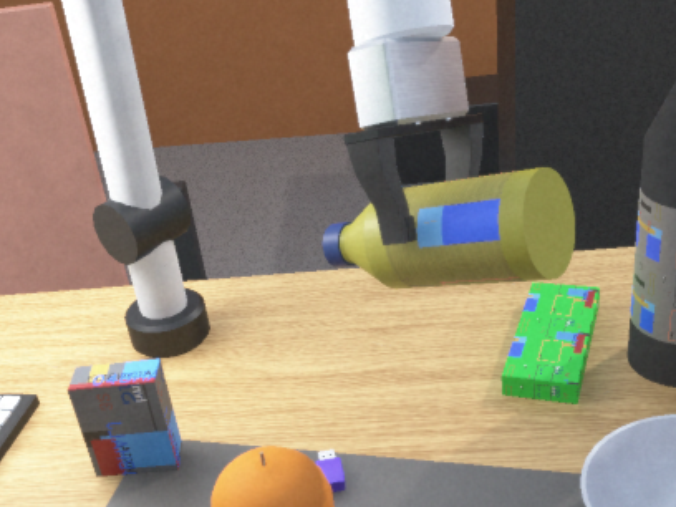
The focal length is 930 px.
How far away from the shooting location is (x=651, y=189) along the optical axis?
0.660m

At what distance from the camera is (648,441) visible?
0.626 m

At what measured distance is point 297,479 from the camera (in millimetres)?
568

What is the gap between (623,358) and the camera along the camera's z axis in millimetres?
754
